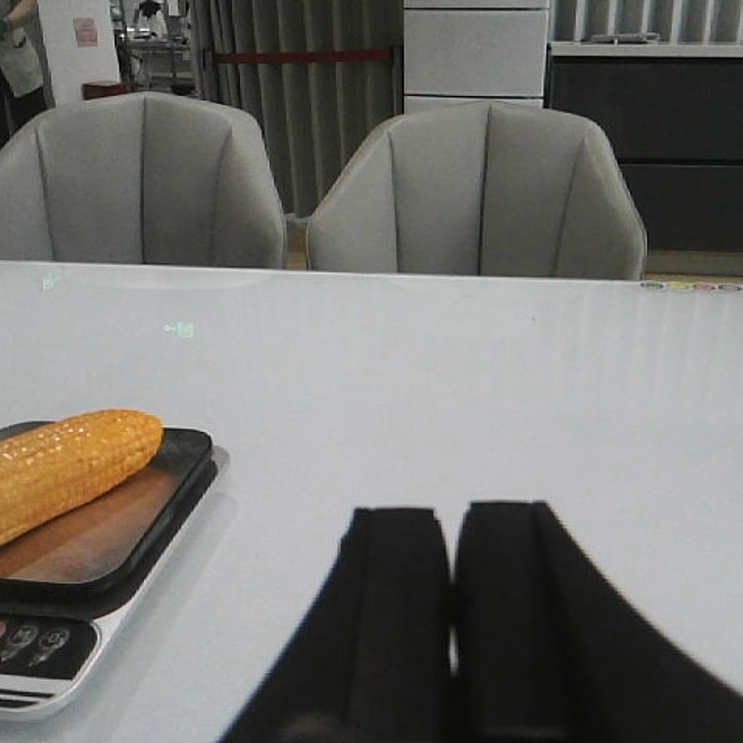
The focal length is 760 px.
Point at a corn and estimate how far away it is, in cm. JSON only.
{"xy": [6, 488], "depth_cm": 35.6}
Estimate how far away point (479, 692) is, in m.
0.075
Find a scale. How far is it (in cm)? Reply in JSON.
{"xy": [37, 607], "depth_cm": 34.2}
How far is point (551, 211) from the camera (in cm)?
111.6
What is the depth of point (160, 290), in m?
0.837
